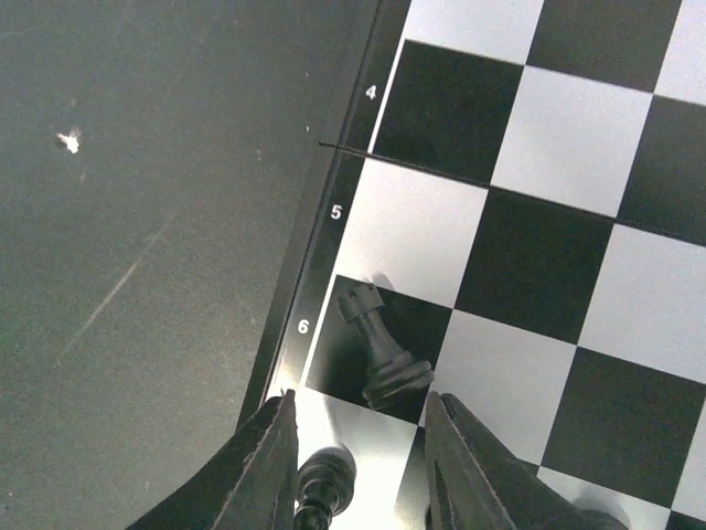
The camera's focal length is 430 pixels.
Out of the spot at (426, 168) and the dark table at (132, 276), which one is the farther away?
The dark table at (132, 276)
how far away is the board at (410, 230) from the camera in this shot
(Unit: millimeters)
112 mm
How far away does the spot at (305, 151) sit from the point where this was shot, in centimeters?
13.2 cm
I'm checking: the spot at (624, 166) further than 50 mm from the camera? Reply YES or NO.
YES
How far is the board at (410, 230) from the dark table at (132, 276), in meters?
0.091 m
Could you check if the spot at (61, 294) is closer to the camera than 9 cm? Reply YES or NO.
NO
